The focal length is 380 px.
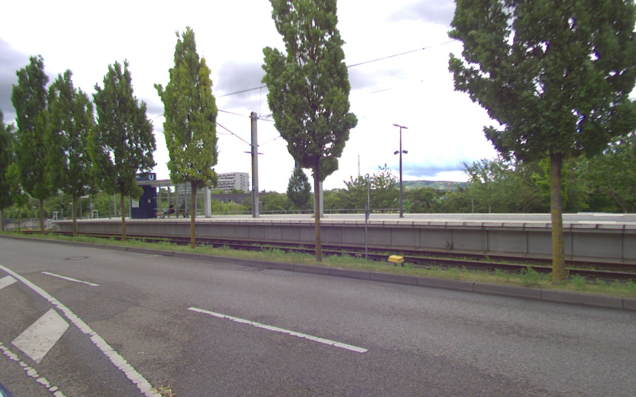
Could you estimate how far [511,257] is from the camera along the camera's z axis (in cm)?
1176

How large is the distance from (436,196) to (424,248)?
104 feet

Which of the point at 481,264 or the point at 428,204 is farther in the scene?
the point at 428,204

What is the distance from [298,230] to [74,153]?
13.3 metres

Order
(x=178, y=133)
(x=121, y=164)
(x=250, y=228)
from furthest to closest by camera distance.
(x=250, y=228) → (x=121, y=164) → (x=178, y=133)

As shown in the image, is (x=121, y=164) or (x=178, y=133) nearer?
(x=178, y=133)

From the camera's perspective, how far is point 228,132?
2187 cm

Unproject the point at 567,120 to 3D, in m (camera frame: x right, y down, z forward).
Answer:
(4.17, -1.26, 6.60)

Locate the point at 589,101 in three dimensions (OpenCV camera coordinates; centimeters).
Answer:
(444, -155, 647)

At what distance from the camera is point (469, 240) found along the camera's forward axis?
13753 millimetres

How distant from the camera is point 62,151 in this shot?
1974cm

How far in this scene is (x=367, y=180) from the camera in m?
32.3

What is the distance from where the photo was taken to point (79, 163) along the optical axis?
20141 millimetres

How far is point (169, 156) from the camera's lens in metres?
13.8

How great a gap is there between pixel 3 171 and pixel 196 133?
26.9m

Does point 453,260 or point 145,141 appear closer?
point 453,260

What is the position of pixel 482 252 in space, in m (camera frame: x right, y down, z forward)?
(5.58, 1.79, 13.21)

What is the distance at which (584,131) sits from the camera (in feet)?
21.7

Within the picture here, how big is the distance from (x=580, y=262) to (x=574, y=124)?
584cm

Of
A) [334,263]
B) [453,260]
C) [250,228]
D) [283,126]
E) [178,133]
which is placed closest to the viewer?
[334,263]

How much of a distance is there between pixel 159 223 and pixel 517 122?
74.6 ft

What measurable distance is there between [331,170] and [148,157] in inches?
447

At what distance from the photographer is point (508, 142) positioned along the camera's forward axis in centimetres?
778
